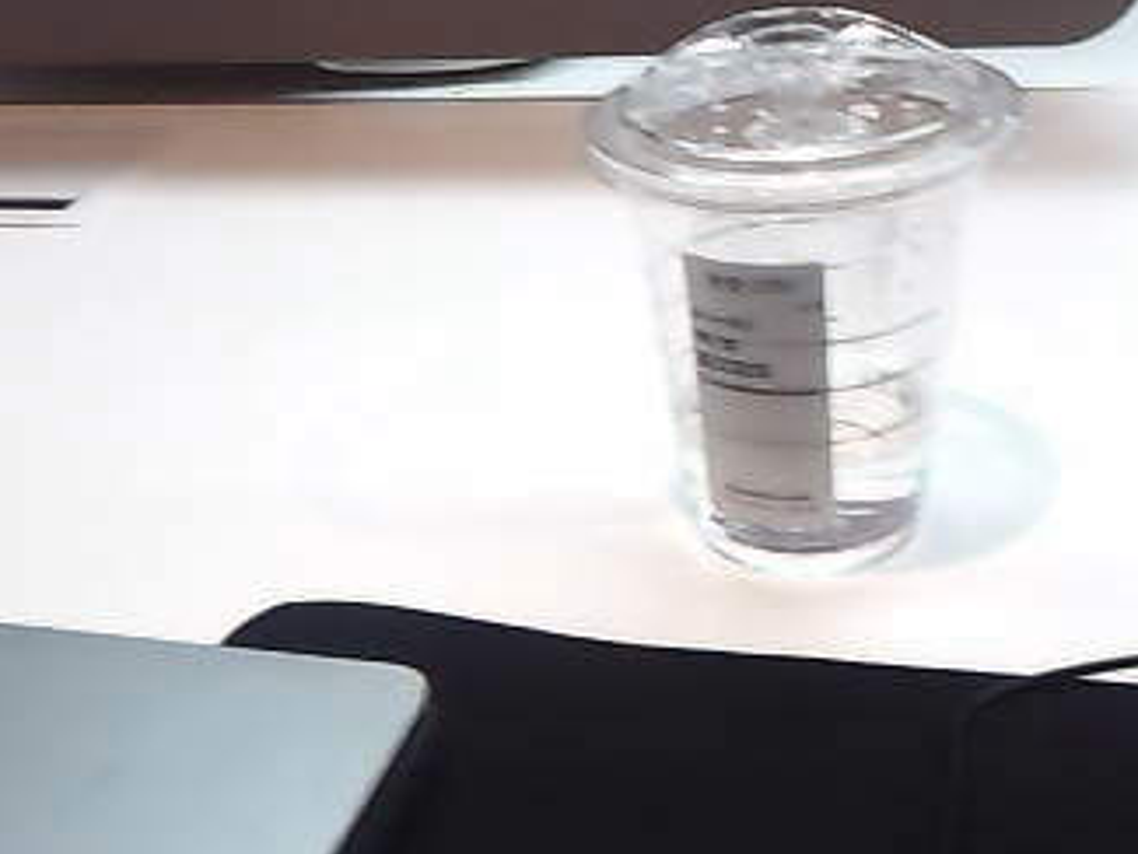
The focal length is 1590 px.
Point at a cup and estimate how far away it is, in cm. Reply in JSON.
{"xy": [793, 159], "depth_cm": 32.6}
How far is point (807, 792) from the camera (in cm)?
31.2
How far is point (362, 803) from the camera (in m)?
0.29
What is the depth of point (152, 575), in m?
0.41
